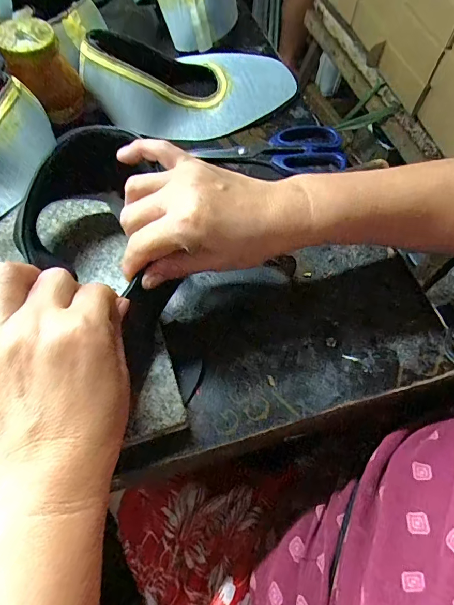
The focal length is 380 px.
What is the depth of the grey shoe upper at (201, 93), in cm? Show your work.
Endpoints: (79, 62), (294, 97)
True size ≈ 25.5 cm
Apparent size = √((294 - 79)² + (97 - 62)²) = 218 px
Depth = focal length · true size / apparent size = 380 · 25.5 / 218 = 44.4 cm
